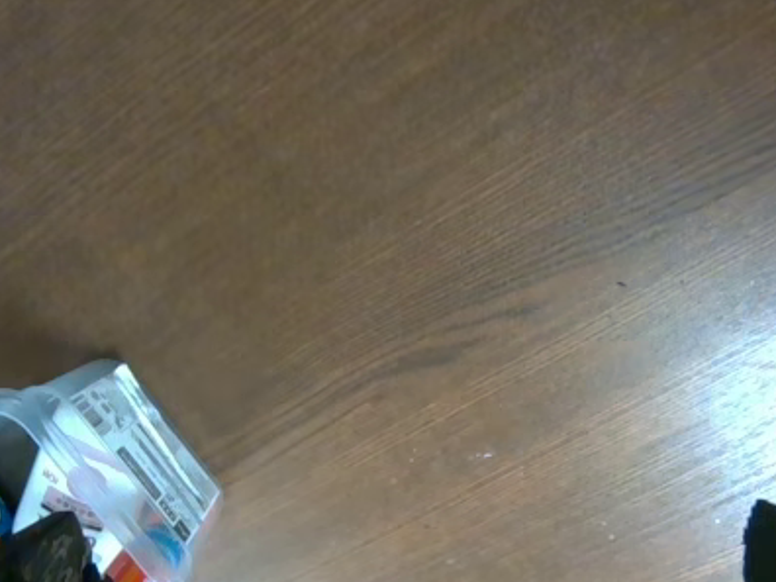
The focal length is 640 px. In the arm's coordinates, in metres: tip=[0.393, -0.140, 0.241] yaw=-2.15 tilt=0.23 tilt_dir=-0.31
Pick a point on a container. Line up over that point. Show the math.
Container: pixel (87, 418)
Going straight down, the gripper lands at: (423, 285)
Gap right in the image ~ -0.157 m
Gap up in the image ~ -0.056 m
Image right, in the arm's axes = (cos(yaw), sin(yaw)) = (cos(-2.15), sin(-2.15)) = (-0.547, -0.837)
Image up, in the arm's axes = (-sin(yaw), cos(yaw)) = (0.837, -0.547)
Move = gap right * image right + gap up * image up = -0.157 * (-0.547, -0.837) + (-0.056) * (0.837, -0.547) = (0.039, 0.162) m
Goal = tip + move = (0.393, -0.140) + (0.039, 0.162) = (0.432, 0.022) m
Length of the move = sqrt(0.039**2 + 0.162**2) = 0.167 m
Lined up before the move (within 0.02 m)? 0.167 >= 0.02, so no
